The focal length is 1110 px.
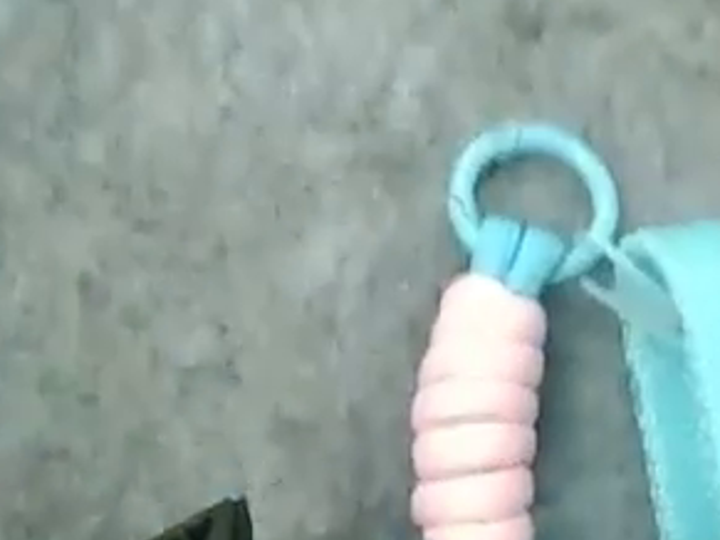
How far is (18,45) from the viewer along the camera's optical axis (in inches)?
6.27

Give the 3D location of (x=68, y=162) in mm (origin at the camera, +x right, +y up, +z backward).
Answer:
(-40, 15, -156)

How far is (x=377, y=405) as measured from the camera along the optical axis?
149 mm

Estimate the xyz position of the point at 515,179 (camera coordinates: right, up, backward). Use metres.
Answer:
(0.021, 0.012, -0.155)

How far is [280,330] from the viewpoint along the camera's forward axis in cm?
15.1

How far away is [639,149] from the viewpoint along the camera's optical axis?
0.156 meters

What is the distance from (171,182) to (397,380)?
0.041m

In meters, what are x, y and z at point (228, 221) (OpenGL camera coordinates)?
(-0.018, 0.007, -0.154)

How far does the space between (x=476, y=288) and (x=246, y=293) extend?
0.103ft

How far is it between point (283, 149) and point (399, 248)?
0.021 meters

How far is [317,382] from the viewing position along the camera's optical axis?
0.492ft

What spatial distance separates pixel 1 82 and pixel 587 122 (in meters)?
0.082

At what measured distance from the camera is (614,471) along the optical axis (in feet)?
0.484

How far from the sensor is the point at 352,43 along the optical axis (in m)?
0.159

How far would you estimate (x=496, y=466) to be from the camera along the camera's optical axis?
13.7cm

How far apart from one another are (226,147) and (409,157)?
25 millimetres

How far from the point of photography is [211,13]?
0.160 m

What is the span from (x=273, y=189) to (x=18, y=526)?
5.7 centimetres
